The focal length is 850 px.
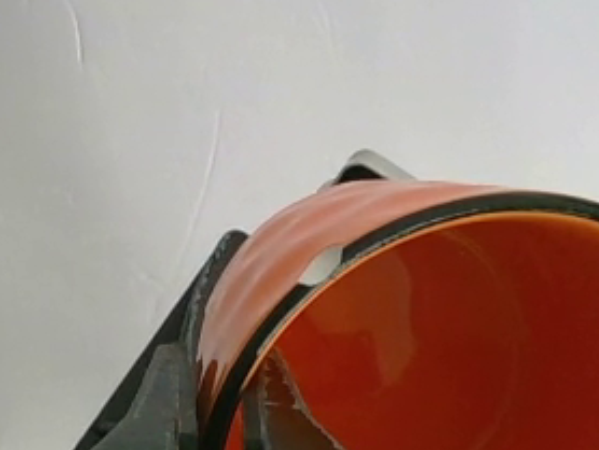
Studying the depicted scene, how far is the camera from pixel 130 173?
28.53 inches

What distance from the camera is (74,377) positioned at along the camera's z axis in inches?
29.31

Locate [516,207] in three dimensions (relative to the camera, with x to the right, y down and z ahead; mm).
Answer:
(31, -2, 125)

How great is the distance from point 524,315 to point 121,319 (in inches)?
23.52

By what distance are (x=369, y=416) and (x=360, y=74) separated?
55.3 centimetres

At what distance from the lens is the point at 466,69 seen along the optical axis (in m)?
0.728

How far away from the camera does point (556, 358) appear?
0.178m

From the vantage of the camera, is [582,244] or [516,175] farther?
[516,175]

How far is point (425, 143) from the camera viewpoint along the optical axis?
28.91 inches

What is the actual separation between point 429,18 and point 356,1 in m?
0.063

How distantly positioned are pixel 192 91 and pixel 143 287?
6.93 inches

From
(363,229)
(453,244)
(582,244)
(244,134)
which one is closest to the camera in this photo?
(363,229)

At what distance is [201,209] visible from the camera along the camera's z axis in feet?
2.401

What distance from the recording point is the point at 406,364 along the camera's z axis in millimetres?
200

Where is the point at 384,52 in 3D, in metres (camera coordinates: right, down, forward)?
(0.070, -0.144, 0.723)

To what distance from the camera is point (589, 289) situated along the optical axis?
0.161m

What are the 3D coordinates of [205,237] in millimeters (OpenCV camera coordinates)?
(-83, 12, 734)

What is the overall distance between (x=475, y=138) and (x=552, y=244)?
586 mm

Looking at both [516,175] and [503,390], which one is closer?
[503,390]

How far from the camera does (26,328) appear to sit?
73.6cm

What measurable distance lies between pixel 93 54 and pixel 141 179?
11.3 cm

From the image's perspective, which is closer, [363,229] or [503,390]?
[363,229]

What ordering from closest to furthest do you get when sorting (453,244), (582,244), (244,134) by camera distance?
(582,244) < (453,244) < (244,134)
